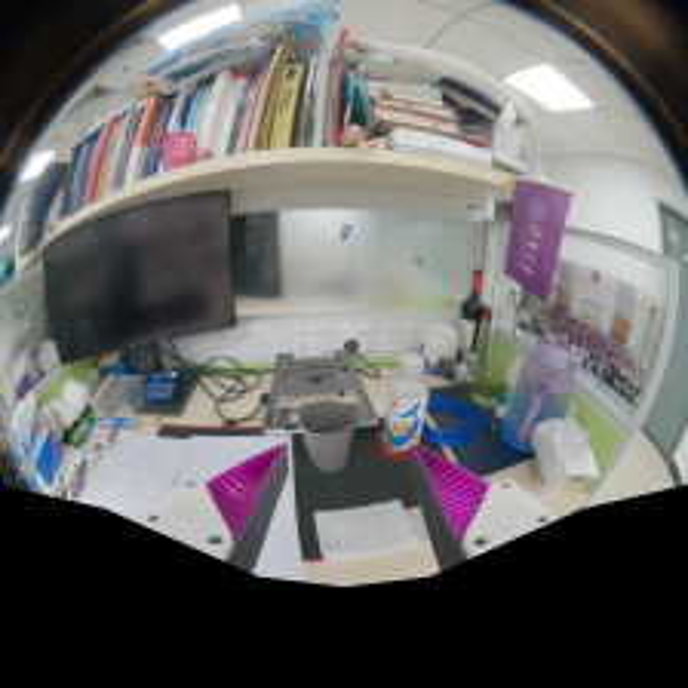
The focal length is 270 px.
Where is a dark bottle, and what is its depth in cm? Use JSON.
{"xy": [474, 317], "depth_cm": 63.9}
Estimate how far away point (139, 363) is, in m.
0.558
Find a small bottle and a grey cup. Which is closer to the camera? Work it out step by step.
Small bottle: at (403, 416), depth ≈ 39.8 cm
Grey cup: at (330, 440), depth ≈ 35.8 cm
Comparison: 35.8 < 39.8
Answer: grey cup
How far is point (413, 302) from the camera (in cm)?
71.0
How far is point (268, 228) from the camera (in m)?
0.578
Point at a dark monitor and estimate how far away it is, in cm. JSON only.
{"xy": [139, 271], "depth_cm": 44.0}
